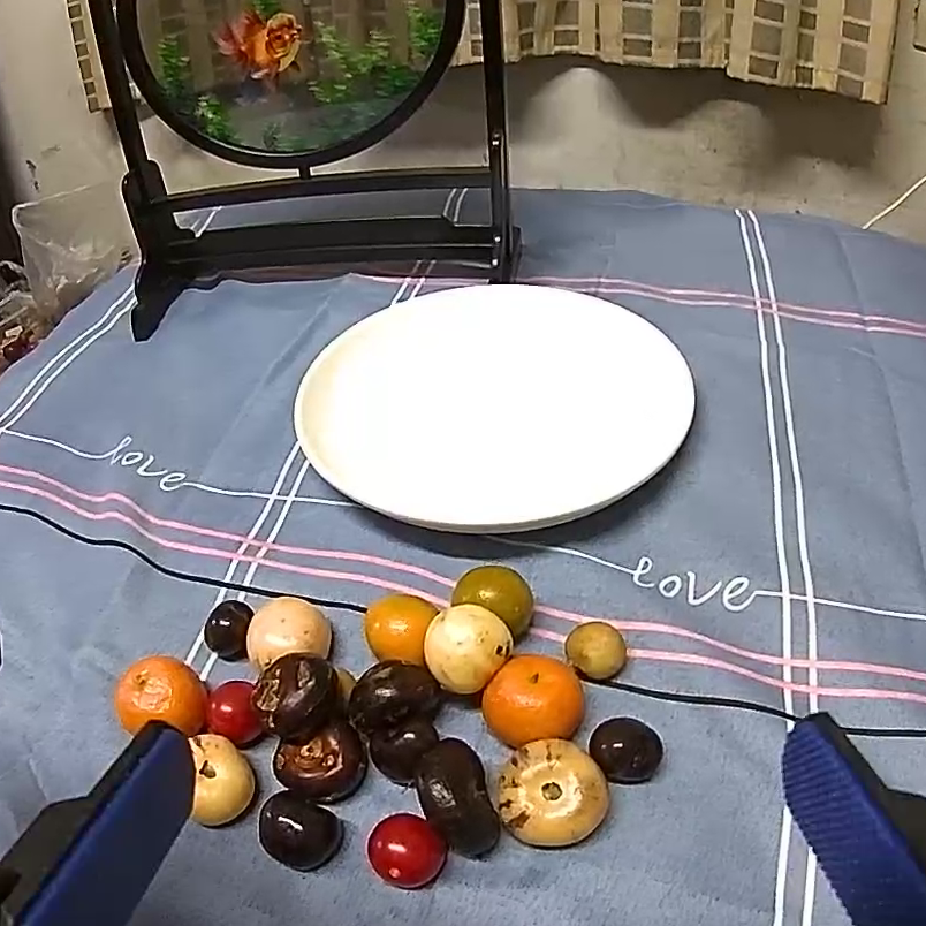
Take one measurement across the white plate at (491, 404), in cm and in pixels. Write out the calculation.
Physical size ≈ 25.5 cm
Opposite edges: (295, 408), (693, 408)
Size in pixels = 693 - 295 = 398 px
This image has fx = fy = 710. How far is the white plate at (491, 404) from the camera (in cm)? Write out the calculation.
Distance from the camera = focal length · physical size / size in pixels = 710 · 25.5 / 398 = 45.5 cm
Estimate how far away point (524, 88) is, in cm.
103.3
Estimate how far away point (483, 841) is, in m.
0.264
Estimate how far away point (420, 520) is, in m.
0.371
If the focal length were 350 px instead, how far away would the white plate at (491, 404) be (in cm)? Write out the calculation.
Distance from the camera = focal length · physical size / size in pixels = 350 · 25.5 / 398 = 22.4 cm
